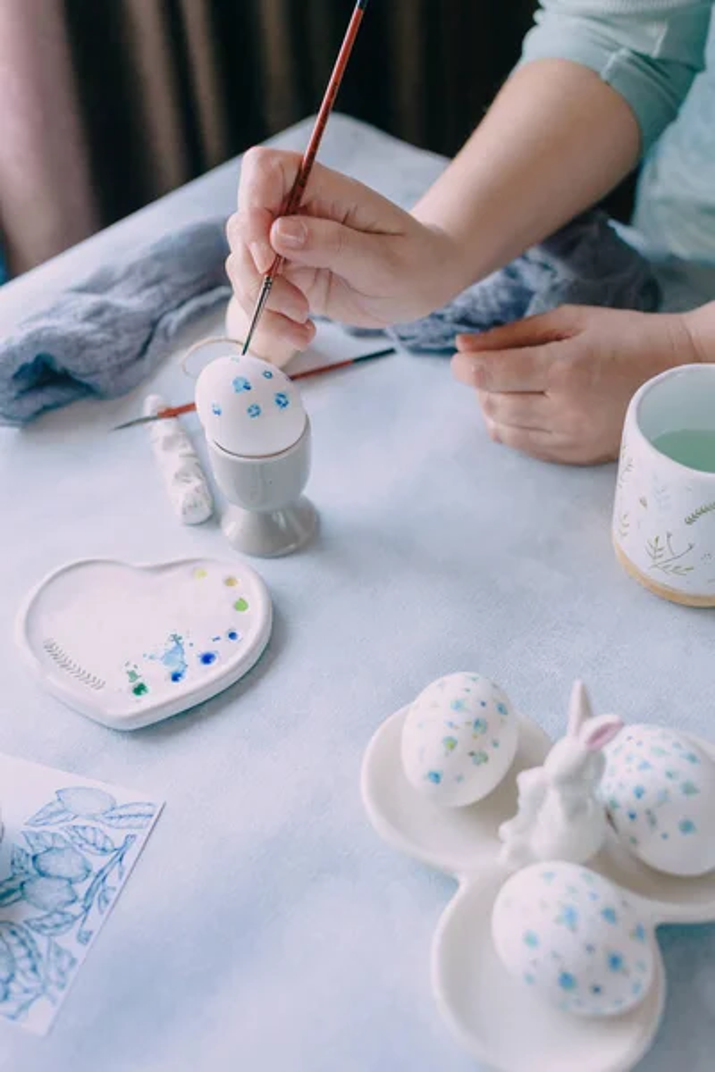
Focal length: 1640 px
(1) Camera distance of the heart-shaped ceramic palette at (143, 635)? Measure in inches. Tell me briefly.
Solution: Roughly 28.5 inches from the viewpoint.
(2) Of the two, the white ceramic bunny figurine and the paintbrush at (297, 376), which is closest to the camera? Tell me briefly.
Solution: The white ceramic bunny figurine, it seems.
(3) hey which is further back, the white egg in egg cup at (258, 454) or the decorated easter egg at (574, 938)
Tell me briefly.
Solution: The white egg in egg cup is further away.
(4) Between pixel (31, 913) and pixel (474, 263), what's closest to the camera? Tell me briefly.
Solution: Looks like pixel (31, 913).
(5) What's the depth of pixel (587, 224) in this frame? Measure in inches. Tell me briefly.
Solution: The camera is 35.3 inches from pixel (587, 224).
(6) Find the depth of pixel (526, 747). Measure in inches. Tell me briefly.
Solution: 25.6 inches.
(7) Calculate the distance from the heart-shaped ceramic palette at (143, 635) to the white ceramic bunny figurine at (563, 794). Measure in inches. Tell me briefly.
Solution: The distance is about 8.6 inches.
